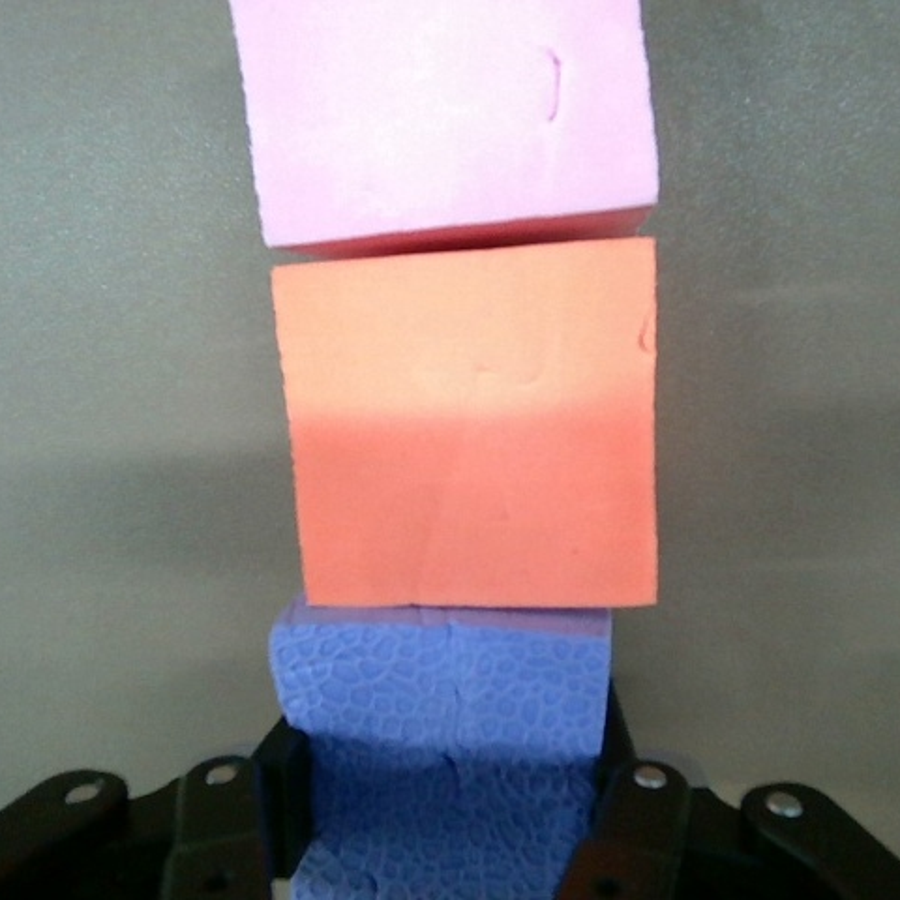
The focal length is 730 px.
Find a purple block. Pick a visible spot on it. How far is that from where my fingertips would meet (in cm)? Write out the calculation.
Where the fingertips would meet: at (460, 732), depth: about 16.4 cm
Purple block: at (447, 124), depth: about 11.1 cm
Forward = object depth - fingertip depth = 11.1 - 16.4 = -5.3 cm
Right of the fingertips: about 0.1 cm
Down from the fingertips: about -11.3 cm
Distance = sqrt(forward^2 + right^2 + down^2) = sqrt((-5.3)^2 + 0.1^2 + (-11.3)^2) = 12.5 cm
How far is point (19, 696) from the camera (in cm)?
20.7
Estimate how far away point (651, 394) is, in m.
0.113
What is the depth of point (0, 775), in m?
0.214
